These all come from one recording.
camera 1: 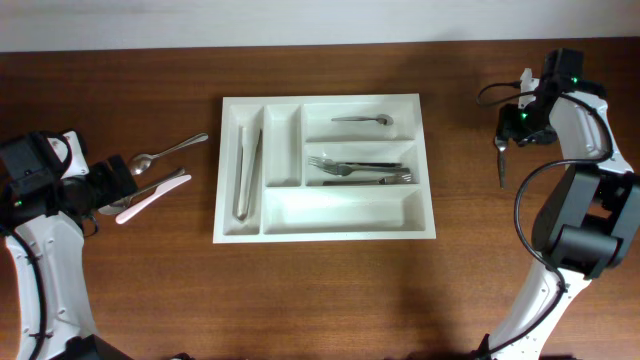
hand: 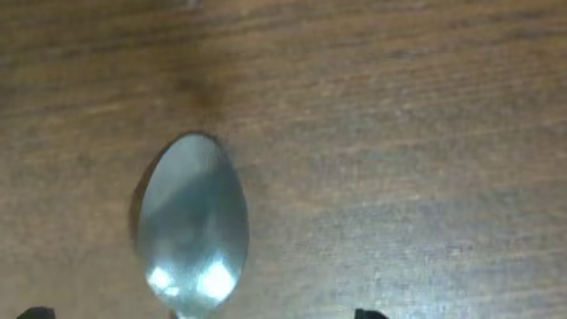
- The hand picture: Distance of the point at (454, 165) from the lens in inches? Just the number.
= 5.9
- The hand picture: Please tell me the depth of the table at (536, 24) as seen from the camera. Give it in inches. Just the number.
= 5.7
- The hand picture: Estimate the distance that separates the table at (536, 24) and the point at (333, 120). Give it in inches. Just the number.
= 2.2
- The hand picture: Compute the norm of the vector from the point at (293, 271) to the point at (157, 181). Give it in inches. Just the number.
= 1.7
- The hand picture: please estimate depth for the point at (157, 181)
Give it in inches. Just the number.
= 5.4
